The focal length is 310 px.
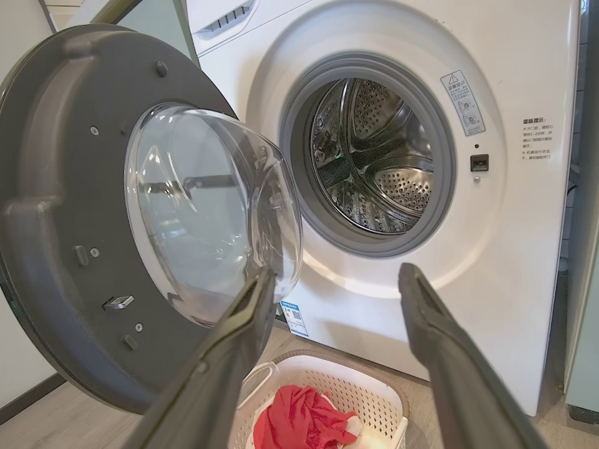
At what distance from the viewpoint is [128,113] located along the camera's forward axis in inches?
10.97

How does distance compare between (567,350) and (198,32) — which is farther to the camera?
(198,32)

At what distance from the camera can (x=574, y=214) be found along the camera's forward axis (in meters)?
0.341

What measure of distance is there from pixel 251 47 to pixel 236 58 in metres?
0.042

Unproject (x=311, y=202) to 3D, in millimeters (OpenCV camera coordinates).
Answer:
(25, -44, 620)

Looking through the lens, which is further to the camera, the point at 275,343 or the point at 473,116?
the point at 275,343

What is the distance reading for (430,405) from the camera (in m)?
0.584

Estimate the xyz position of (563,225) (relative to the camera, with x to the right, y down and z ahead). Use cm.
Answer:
(32.1, 0.1, 33.7)

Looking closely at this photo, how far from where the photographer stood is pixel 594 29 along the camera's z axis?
0.251 meters

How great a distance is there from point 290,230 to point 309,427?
1.103 ft

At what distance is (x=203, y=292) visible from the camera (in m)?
0.324

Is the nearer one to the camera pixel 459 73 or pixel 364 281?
pixel 459 73

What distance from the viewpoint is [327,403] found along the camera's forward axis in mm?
568

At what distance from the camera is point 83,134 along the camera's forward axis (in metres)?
0.245

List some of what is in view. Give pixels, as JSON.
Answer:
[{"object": "bulging glass bowl", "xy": [210, 205]}]

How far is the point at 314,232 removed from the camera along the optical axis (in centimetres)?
64.0

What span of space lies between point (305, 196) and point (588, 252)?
0.451 m

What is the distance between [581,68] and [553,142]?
7.5cm
